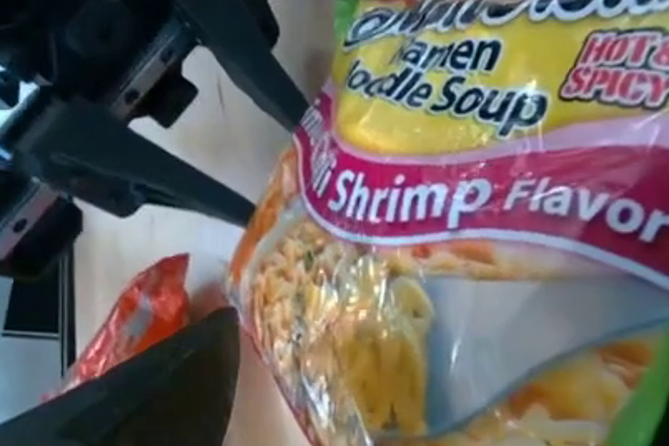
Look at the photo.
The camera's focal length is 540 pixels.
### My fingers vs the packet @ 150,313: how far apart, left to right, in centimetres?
left 9.4

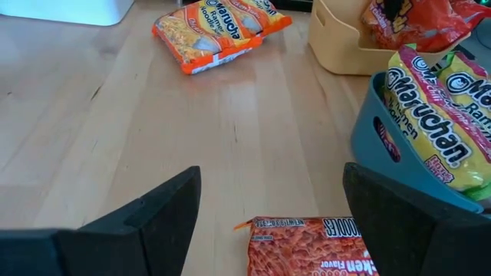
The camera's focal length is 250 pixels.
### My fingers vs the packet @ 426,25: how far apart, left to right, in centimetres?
right 24.9

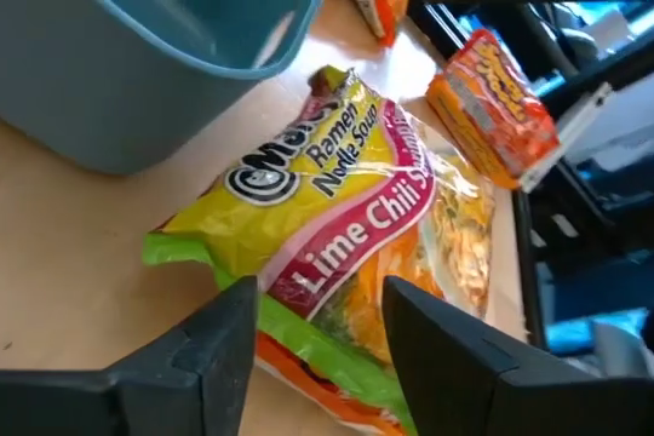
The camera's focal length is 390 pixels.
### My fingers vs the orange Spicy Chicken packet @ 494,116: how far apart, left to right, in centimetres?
right 19.5

